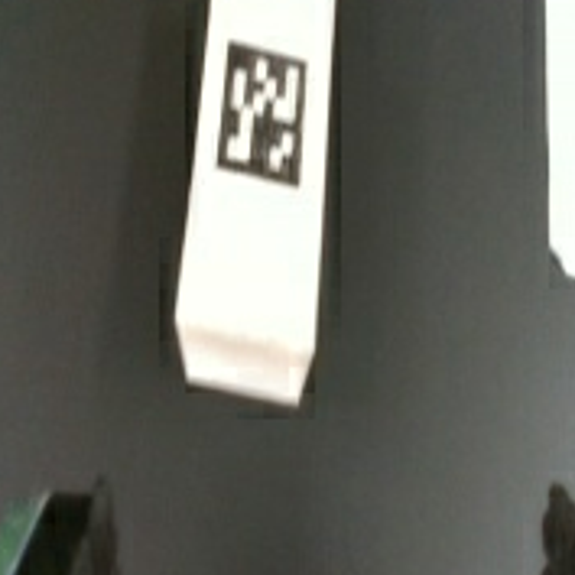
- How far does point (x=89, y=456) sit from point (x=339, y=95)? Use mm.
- Looks like 92 millimetres.
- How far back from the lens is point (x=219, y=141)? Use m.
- Roughly 0.118 metres.
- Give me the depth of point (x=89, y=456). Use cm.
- It's roughly 13.3 centimetres from the lens.
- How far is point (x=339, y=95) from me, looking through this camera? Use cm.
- Around 15.8 centimetres.
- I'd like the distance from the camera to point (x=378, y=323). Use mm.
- 146 millimetres.
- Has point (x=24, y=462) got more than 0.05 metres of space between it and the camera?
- yes
